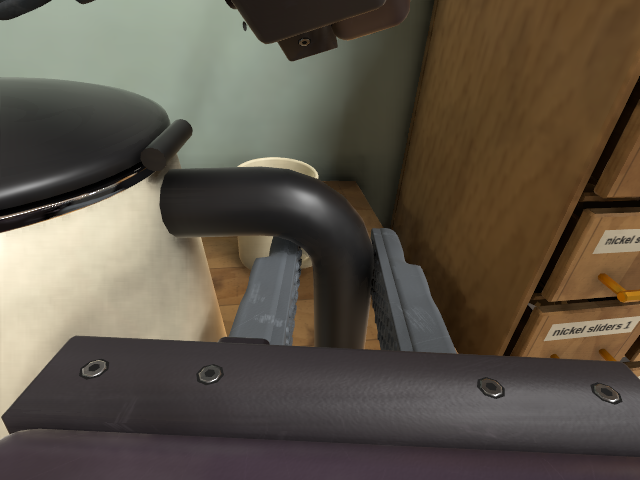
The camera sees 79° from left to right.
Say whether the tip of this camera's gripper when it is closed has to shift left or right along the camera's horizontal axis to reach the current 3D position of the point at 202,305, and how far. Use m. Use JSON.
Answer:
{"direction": "left", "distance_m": 0.054}

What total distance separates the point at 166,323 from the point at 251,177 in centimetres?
5.8

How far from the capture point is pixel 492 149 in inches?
14.75

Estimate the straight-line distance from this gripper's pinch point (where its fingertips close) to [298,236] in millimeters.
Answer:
38

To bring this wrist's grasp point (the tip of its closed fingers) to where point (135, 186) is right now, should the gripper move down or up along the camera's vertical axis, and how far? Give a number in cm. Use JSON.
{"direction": "up", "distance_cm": 1.8}

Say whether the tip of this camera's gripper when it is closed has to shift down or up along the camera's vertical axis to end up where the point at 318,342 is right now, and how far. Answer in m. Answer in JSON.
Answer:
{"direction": "down", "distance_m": 0.041}

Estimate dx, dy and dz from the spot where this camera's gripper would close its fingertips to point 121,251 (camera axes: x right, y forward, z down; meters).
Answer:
(-0.063, -0.054, 0.000)

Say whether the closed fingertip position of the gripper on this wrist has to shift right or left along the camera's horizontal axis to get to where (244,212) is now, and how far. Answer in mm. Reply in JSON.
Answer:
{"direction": "left", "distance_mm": 31}

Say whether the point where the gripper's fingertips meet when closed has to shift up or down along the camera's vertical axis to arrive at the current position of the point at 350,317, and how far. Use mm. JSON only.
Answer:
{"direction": "down", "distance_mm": 27}

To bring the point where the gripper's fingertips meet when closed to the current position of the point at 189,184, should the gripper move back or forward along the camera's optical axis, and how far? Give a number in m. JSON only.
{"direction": "back", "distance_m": 0.040}

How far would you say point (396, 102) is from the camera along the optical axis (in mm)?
537

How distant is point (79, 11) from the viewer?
41.8 centimetres

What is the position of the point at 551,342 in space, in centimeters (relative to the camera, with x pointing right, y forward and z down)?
(21.8, 36.3, 9.7)

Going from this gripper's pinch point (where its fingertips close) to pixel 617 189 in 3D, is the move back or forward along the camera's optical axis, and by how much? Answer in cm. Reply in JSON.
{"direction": "forward", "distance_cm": 10.8}

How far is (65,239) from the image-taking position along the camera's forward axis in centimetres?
9.7

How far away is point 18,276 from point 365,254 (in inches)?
3.90

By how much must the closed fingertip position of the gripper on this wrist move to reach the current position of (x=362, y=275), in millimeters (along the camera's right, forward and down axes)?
(9, -24, 10)

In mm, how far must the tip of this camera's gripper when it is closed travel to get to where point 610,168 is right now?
228

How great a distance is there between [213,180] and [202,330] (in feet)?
0.22

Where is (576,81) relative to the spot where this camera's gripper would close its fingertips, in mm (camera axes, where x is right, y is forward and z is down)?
(179, 114, -117)
